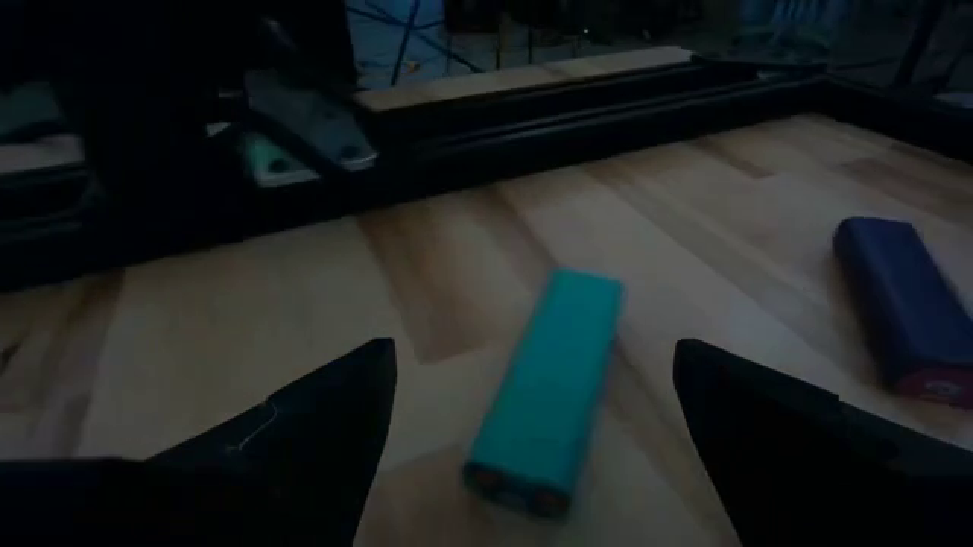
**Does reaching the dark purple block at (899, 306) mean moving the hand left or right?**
right

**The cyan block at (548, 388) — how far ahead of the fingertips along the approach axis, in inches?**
0.4 inches

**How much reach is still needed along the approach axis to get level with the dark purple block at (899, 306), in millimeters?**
38 millimeters

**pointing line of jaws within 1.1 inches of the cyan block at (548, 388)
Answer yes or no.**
yes

